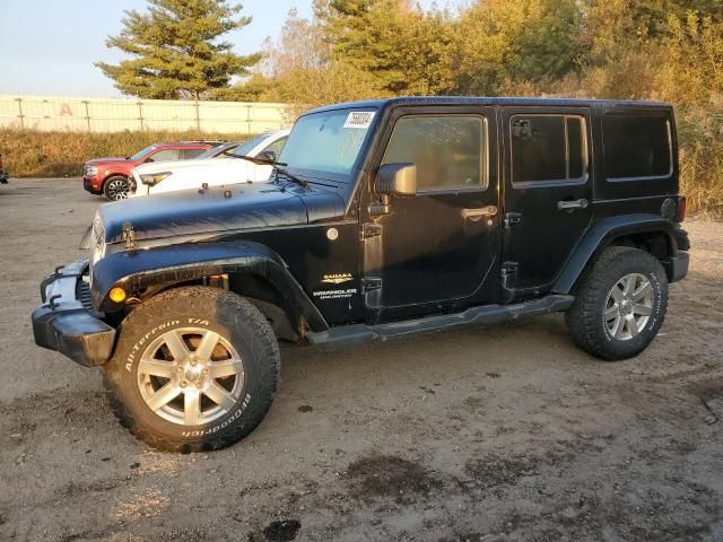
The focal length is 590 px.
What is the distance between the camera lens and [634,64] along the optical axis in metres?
19.5

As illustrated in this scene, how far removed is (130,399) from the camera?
311 centimetres

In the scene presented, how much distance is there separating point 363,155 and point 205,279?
1.21 meters

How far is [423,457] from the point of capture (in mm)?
3203

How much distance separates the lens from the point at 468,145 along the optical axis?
392 cm

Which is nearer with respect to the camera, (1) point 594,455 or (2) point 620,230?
(1) point 594,455

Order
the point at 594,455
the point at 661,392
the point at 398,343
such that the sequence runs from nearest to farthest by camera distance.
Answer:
the point at 594,455 < the point at 661,392 < the point at 398,343

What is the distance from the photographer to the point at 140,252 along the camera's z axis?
10.2 feet

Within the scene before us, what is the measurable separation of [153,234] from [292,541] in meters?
1.70

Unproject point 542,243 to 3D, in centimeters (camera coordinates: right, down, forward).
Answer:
(130, -20, 425)

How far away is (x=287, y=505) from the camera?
279 cm

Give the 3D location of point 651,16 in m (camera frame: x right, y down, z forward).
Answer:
(12.81, -11.26, 26.11)

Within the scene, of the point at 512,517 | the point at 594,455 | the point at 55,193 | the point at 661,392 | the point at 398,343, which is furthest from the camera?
the point at 55,193

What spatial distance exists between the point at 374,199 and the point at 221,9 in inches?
1565

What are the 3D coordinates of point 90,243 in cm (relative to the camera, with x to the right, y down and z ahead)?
(-187, -19, 408)

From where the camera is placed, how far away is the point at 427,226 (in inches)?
148

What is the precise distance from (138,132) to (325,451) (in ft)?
108

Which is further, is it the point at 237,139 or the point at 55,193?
the point at 237,139

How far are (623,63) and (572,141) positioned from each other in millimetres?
18236

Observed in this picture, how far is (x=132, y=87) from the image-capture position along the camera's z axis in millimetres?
39250

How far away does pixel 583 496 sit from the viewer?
2861 millimetres

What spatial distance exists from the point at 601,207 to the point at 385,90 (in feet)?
109
